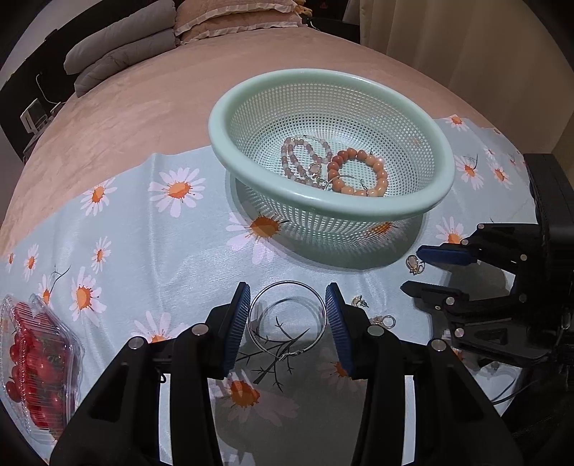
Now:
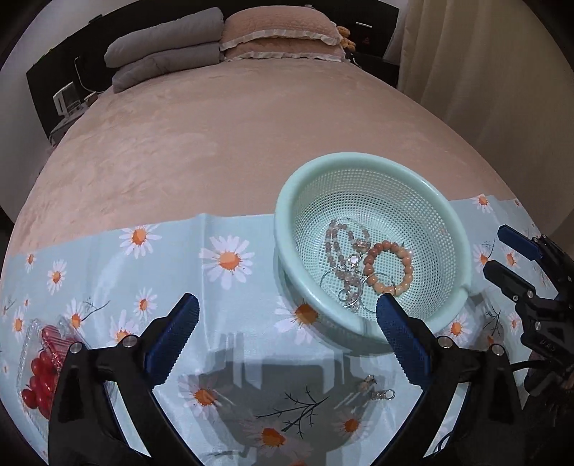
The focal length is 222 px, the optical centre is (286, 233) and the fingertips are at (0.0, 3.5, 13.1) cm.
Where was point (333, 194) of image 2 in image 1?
[286, 117]
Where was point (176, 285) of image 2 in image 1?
[128, 226]
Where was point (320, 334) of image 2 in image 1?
[285, 249]
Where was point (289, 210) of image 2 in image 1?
[225, 119]
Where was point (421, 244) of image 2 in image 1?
[394, 156]
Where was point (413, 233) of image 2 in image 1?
[383, 145]
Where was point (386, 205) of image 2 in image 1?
[347, 122]
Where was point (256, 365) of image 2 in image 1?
[209, 294]
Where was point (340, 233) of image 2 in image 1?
[298, 149]
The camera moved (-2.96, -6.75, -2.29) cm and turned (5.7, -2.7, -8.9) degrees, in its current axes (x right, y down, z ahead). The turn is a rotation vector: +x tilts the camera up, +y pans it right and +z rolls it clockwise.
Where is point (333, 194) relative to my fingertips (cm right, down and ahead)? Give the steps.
In image 1: (286, 117)
Lens distortion: too large to triangulate
Depth by eye ≈ 26.6 cm
Right of the camera ≈ 5.8 cm
Down from the camera ≈ -4.8 cm
Offset = (right, down, depth) − fingertips = (5.8, -4.8, 26.6) − (0.0, 3.5, 13.1) = (5.8, -8.3, 13.5) cm
If I closed now, would that point be between the fingertips? no
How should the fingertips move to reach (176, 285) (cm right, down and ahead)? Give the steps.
In image 1: (128, 226)
Lens distortion: too large to triangulate
Depth by eye ≈ 20.8 cm
Right of the camera ≈ -11.5 cm
Down from the camera ≈ 5.5 cm
Offset = (right, down, depth) − fingertips = (-11.5, 5.5, 20.8) − (0.0, 3.5, 13.1) = (-11.5, 2.0, 7.7) cm
If I closed now, would that point be between the fingertips? no
